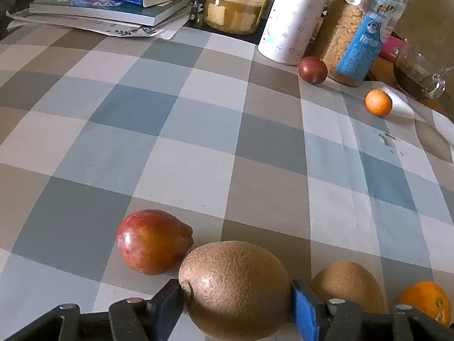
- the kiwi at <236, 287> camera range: 12.0 cm.
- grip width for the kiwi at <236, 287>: 4.5 cm.
